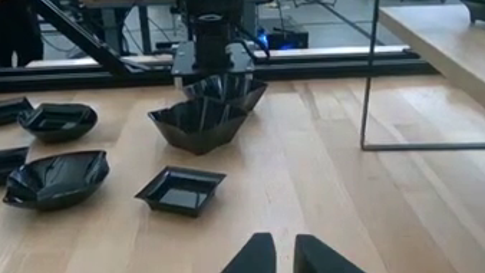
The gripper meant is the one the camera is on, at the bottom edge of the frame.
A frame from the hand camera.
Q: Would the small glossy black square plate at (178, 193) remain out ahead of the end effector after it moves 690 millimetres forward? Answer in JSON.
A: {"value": false}
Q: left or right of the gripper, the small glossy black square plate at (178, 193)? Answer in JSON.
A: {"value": "left"}
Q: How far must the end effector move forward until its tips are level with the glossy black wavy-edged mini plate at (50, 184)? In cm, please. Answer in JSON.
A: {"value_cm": 30.2}
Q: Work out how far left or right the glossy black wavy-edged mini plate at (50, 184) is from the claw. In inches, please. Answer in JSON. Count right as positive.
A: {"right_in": -7.2}
